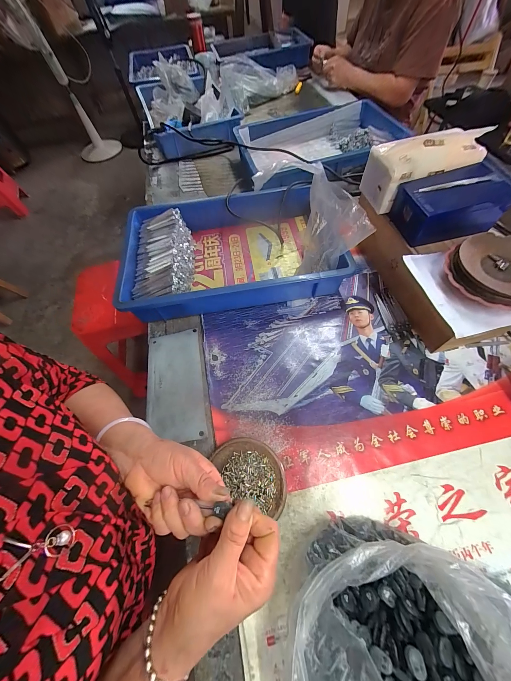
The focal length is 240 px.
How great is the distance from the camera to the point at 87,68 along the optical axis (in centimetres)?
160.6

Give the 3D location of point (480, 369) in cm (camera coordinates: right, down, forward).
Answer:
(37.2, 4.7, 39.9)

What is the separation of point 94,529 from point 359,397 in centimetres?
36.9

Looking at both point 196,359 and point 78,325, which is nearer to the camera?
point 196,359

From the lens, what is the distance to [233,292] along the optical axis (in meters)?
0.426

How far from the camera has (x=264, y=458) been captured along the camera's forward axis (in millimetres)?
348

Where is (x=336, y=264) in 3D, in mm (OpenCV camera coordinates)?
(152, -143, 456)

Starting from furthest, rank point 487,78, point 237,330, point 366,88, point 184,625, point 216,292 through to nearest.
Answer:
1. point 487,78
2. point 366,88
3. point 237,330
4. point 216,292
5. point 184,625

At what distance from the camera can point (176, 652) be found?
0.182m

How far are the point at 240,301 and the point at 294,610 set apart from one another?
0.415 m

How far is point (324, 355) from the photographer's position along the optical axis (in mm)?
430

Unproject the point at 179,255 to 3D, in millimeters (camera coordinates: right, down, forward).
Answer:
(-150, -168, 477)

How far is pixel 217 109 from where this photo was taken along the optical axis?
79.4cm

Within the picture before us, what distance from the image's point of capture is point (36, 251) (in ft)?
4.792

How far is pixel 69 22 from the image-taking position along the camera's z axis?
4.657 ft

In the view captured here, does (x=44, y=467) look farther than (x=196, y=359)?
No

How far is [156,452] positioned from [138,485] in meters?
0.036

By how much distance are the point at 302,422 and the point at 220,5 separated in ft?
7.925

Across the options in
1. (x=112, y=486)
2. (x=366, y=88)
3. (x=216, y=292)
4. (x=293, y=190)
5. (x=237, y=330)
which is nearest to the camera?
(x=112, y=486)

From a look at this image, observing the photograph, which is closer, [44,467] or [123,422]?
[44,467]

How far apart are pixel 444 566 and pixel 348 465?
0.432 feet

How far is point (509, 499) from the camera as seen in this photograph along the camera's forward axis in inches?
12.41
